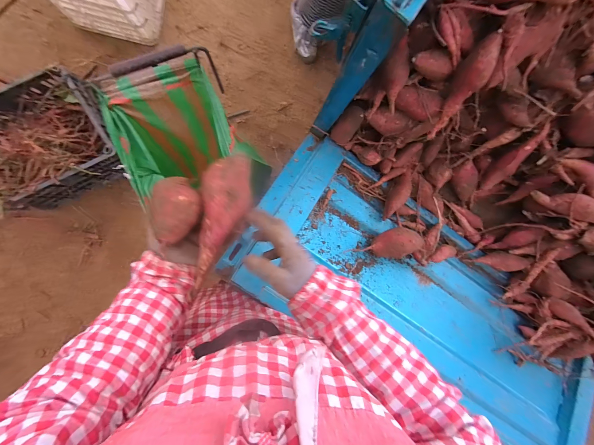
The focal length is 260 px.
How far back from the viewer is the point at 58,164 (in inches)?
36.03

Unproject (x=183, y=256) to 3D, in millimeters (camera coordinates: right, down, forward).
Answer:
(-187, 56, 425)

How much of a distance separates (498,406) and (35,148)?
1.598m

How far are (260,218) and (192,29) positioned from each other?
125.1 cm

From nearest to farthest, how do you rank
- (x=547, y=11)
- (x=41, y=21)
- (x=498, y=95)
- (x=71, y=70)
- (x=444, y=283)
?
(x=547, y=11)
(x=498, y=95)
(x=444, y=283)
(x=71, y=70)
(x=41, y=21)

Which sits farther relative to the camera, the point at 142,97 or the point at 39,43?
the point at 39,43

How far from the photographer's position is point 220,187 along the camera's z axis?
389mm

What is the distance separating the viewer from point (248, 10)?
120.2 centimetres

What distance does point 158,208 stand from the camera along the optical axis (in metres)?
0.382

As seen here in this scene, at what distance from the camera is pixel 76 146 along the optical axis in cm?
95.9

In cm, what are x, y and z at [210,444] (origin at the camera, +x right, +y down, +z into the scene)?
(-6.0, 15.4, 17.9)

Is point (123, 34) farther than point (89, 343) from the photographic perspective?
Yes

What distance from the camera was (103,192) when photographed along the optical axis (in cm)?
116.0

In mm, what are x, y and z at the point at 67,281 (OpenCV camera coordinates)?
(-1051, 271, 1181)

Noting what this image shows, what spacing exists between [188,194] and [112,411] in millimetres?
270

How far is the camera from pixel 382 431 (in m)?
0.213

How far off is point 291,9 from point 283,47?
14.4cm

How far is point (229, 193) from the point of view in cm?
39.3

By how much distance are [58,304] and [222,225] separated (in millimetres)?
1315

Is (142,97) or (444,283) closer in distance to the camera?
(142,97)

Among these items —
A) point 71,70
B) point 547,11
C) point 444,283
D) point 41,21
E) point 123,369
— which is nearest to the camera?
point 123,369

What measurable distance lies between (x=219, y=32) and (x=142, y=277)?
4.163 feet

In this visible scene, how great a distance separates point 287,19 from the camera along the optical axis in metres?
1.211
